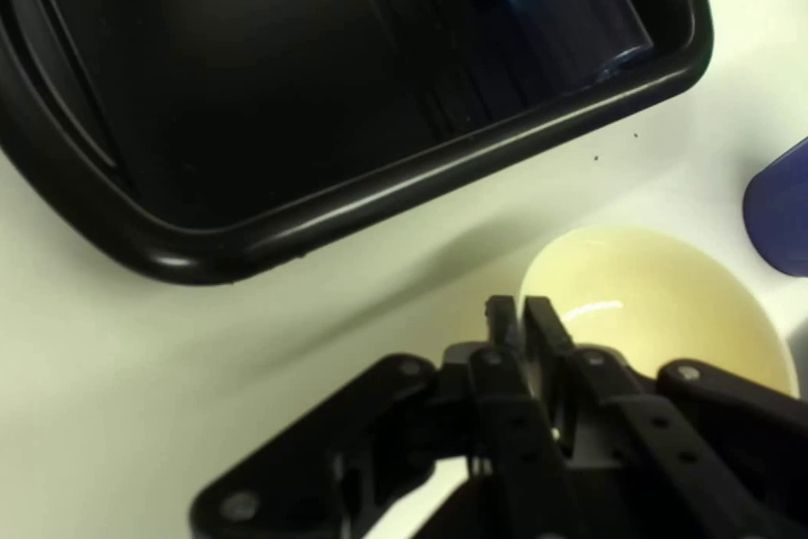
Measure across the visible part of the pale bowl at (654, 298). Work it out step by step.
True size ≈ 8.2 cm
Edge pixels: (543, 250), (795, 370)
Size in pixels = √((795 - 543)² + (370 - 250)²) = 279 px
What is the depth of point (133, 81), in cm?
17.8
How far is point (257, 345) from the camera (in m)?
0.176
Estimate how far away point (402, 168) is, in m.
0.172
